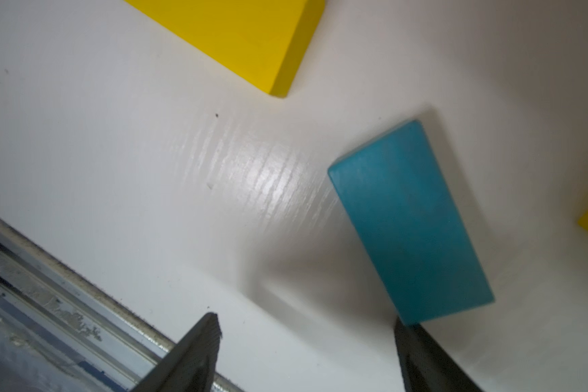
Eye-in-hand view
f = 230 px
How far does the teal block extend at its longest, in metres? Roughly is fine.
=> Roughly 0.07 m
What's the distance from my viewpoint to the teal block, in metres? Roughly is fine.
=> Roughly 0.08 m
